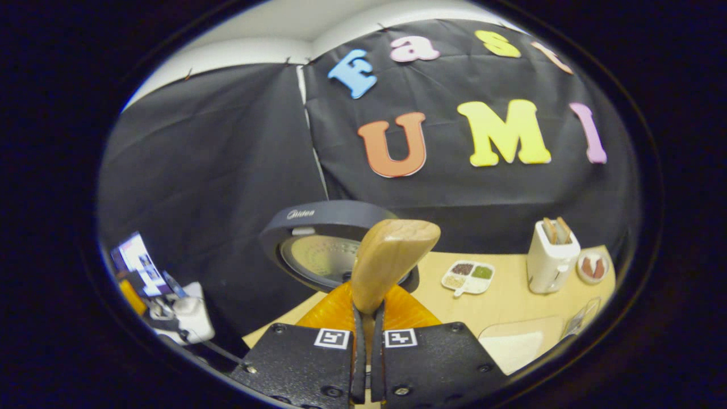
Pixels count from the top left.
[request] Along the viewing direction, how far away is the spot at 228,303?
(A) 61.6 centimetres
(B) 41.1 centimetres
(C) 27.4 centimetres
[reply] (A)
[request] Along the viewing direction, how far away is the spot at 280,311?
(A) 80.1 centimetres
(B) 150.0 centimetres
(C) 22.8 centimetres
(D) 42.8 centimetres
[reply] (A)
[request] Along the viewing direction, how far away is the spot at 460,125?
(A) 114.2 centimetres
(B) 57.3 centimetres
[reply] (B)
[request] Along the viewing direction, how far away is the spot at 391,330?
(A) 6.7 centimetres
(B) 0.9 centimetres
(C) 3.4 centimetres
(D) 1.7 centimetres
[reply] (A)
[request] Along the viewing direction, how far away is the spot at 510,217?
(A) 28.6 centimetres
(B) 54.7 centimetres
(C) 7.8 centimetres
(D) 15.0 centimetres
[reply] (B)
